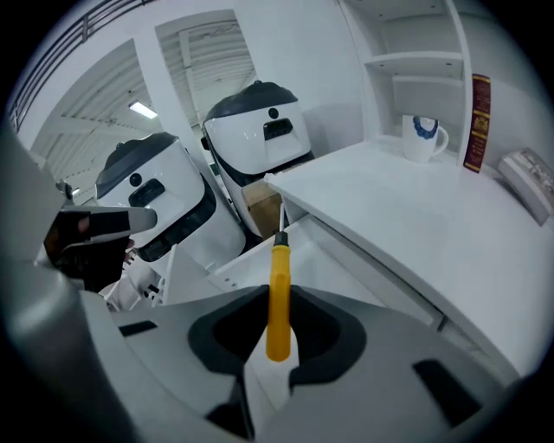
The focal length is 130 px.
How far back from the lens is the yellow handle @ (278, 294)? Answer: 10.4 cm
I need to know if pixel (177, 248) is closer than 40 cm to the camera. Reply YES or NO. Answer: YES
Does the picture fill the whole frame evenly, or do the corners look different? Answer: The corners are darkened to black, as if seen through a wide fisheye lens.
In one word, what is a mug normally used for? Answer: Drinking
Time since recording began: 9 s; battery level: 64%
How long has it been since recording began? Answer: 9 seconds
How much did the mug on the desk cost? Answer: Can't tell from the photo
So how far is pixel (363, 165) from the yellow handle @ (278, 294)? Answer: 26.2 cm
